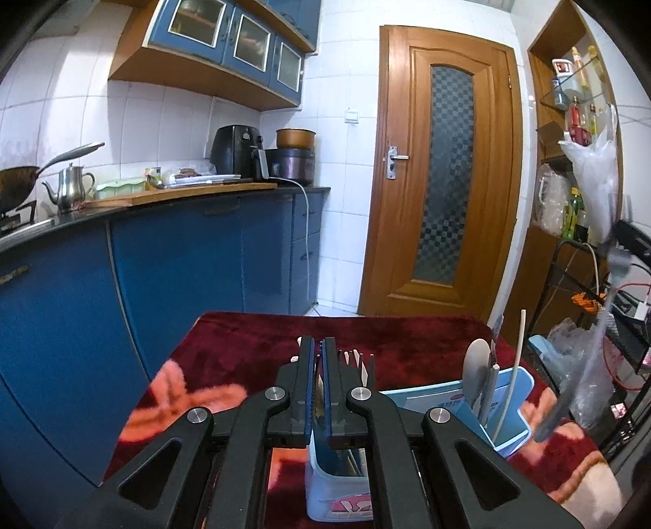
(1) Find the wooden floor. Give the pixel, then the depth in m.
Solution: This photo doesn't show any wooden floor.
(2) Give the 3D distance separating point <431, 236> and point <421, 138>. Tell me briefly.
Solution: It comes to 0.537 m.
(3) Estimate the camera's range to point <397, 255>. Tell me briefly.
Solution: Depth: 1.348 m.
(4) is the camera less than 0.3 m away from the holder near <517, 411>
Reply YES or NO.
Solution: YES
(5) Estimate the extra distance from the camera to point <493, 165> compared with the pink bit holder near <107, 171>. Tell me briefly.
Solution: I don't see the pink bit holder anywhere in the frame.
